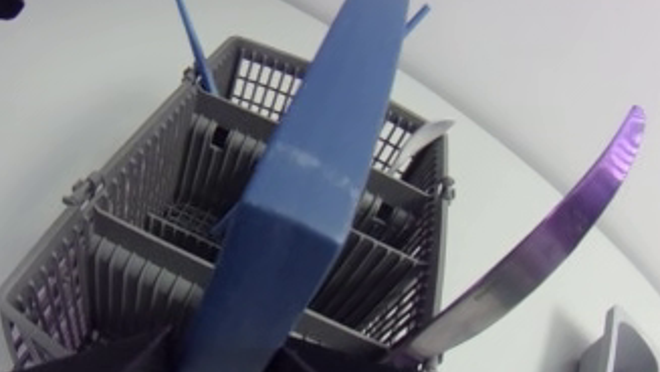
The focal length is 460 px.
**I need to know which of the surface at (475, 170) and the surface at (438, 282) is farther from the camera.**
The surface at (475, 170).

**How much distance separates the camera from the basket handle at pixel (305, 182) (inches)?**
2.8 inches or so.

**Say the depth of the surface at (273, 158). Give it in inches.**
2.9 inches, roughly.

**Does the camera see the surface at (554, 87) from a shorter distance than the surface at (164, 362)? True or false?**
false

